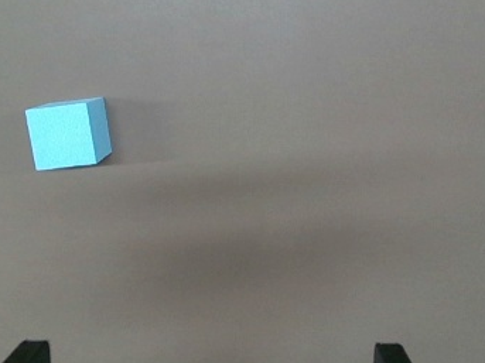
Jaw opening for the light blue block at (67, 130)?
About 74 millimeters
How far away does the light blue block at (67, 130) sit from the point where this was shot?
About 517 millimeters
